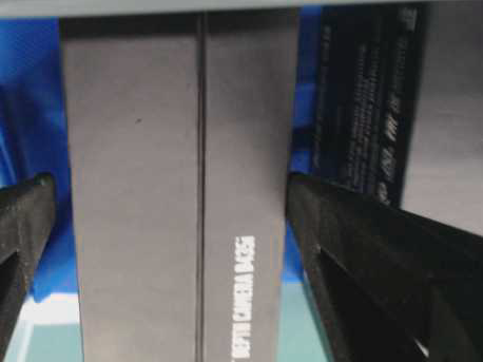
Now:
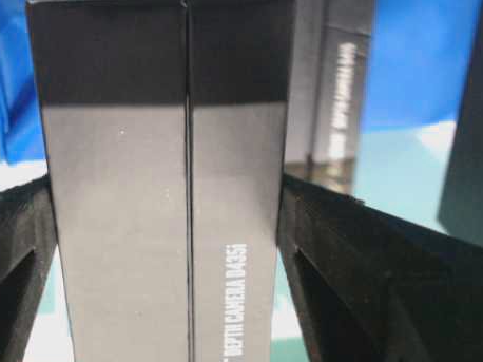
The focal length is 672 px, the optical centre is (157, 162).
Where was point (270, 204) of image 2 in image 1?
moved
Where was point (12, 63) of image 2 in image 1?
hidden
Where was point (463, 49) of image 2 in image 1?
out of view
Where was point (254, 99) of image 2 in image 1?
moved
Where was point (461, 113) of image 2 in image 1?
out of view
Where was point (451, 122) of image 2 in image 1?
out of view
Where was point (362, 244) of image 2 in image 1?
on the gripper
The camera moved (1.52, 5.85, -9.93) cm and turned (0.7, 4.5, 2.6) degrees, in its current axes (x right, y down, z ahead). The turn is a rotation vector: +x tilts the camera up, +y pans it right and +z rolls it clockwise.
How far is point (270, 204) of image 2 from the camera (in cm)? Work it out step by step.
In image 1: it moved, so can't triangulate
Estimated depth ≈ 15.0 cm
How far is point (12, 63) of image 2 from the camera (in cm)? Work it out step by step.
In image 1: hidden, so can't triangulate
Estimated depth ≈ 33.5 cm
